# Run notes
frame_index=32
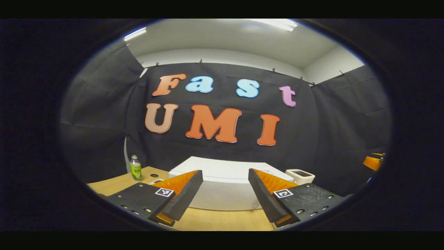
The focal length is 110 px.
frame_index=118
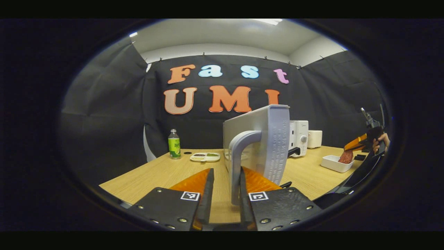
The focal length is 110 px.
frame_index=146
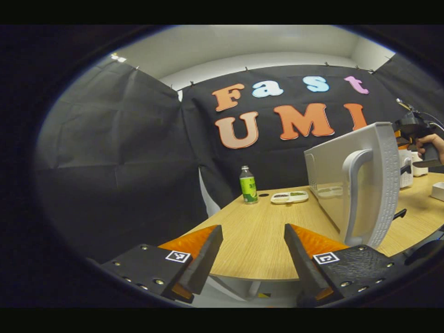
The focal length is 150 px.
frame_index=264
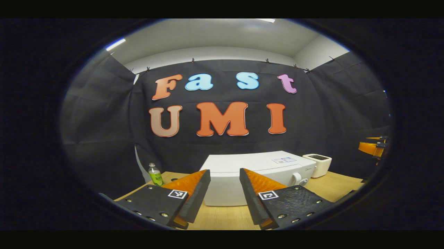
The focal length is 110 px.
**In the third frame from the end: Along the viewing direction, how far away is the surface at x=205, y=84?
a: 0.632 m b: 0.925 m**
b: 0.925 m

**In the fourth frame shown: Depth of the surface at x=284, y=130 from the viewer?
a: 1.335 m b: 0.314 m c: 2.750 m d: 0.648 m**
d: 0.648 m

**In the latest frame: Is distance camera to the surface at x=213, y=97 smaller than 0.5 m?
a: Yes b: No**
b: No

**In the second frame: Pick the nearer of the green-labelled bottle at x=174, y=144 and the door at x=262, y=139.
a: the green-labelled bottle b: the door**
b: the door

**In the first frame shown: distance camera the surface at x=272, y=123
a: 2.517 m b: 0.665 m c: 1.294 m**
b: 0.665 m

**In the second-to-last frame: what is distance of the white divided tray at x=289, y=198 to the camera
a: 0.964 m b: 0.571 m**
b: 0.571 m

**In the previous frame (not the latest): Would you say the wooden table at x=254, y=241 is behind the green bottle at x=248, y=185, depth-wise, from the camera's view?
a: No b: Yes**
a: No

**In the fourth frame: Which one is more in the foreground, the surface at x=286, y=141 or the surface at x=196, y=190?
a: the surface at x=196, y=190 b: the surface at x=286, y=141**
a: the surface at x=196, y=190

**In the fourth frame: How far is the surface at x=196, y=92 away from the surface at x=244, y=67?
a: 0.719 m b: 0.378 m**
b: 0.378 m

